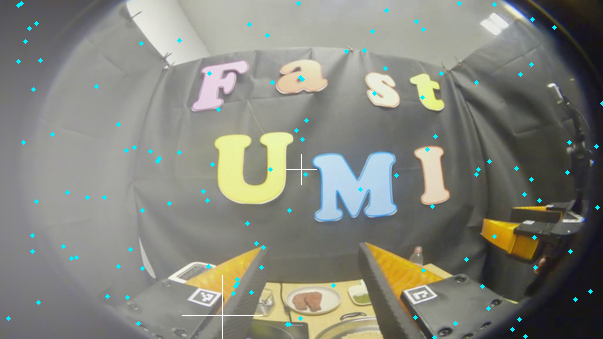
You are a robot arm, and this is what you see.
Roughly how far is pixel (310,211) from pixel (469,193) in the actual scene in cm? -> Pixel (469,193) lies at a distance from pixel (310,211) of about 95 cm.
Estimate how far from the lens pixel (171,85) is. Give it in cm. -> Pixel (171,85) sits 84 cm from the camera.
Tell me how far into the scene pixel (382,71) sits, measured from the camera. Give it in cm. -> The camera is separated from pixel (382,71) by 86 cm.
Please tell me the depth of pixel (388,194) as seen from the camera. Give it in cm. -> From the viewpoint of this photo, pixel (388,194) is 79 cm away.
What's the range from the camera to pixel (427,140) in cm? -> From the lens, pixel (427,140) is about 82 cm away.
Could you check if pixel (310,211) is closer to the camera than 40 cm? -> nope
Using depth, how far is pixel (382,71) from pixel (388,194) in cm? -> distance from pixel (382,71) to pixel (388,194) is roughly 76 cm
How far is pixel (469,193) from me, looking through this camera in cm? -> The distance from the camera to pixel (469,193) comes out to 77 cm.
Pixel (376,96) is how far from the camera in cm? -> From the look of it, pixel (376,96) is 84 cm from the camera.
